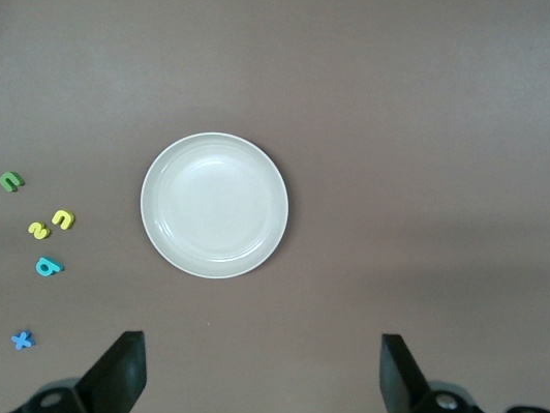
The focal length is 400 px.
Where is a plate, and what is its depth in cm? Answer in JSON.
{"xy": [213, 190], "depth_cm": 55.2}
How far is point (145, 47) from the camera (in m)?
0.529
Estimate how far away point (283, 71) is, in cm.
53.2
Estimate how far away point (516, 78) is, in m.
0.529
